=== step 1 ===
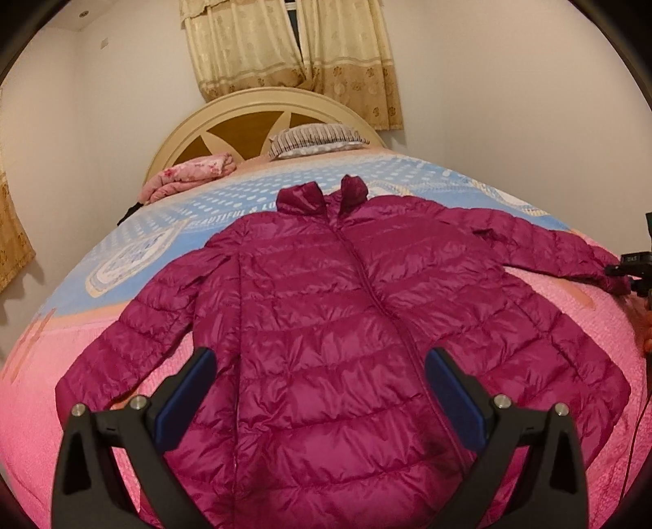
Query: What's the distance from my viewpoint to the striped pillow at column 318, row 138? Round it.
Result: 53 inches.
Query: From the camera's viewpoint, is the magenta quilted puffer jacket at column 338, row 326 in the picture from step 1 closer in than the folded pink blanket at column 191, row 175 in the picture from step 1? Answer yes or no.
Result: Yes.
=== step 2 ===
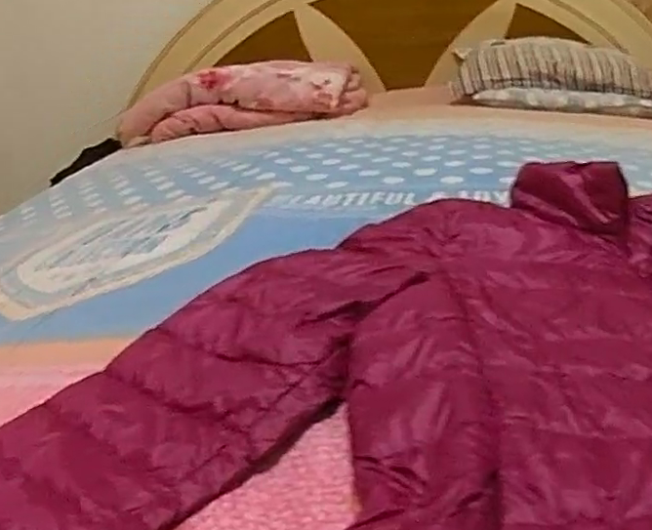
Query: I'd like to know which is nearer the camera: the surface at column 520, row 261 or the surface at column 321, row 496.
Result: The surface at column 321, row 496.
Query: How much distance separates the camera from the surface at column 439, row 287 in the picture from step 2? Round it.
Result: 14 inches.
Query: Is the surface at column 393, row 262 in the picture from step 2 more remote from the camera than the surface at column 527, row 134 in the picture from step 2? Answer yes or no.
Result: No.
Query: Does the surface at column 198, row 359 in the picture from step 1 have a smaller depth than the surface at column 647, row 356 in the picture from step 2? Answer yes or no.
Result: Yes.
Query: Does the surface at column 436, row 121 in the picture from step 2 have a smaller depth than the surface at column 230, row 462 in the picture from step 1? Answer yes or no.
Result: No.
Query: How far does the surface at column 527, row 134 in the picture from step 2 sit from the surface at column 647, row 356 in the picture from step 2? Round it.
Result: 34 inches.
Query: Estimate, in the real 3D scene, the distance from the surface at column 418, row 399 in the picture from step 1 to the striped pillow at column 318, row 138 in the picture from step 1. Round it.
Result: 59 inches.
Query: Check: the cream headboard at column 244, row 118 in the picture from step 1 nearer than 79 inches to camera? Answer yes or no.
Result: Yes.
